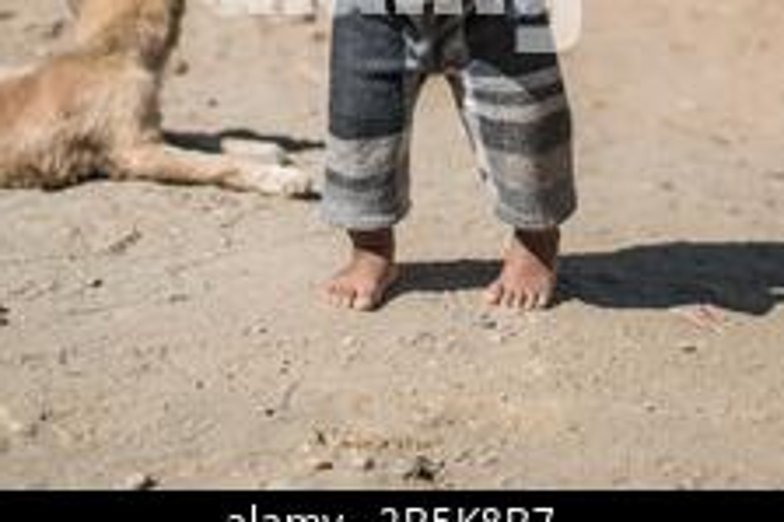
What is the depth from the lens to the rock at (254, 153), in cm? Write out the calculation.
Edge pixels: (220, 145), (288, 155)
True size across the line of sight ≈ 13.8 cm
Size in pixels = sqrt((288 - 220)^2 + (155 - 145)^2) = 69 px
Focal length ≈ 1930 px
Distance = focal length * true size / size in pixels = 1930 * 13.8 / 69 = 386.0 cm
